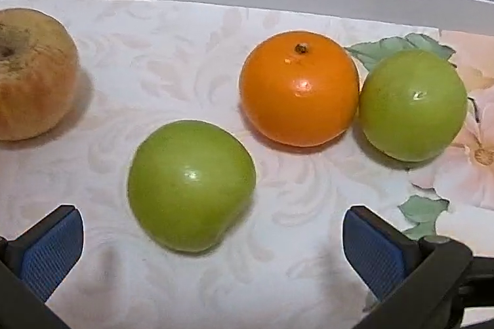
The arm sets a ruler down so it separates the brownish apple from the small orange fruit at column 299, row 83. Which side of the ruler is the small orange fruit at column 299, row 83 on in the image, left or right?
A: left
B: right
B
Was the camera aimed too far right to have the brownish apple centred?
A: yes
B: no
A
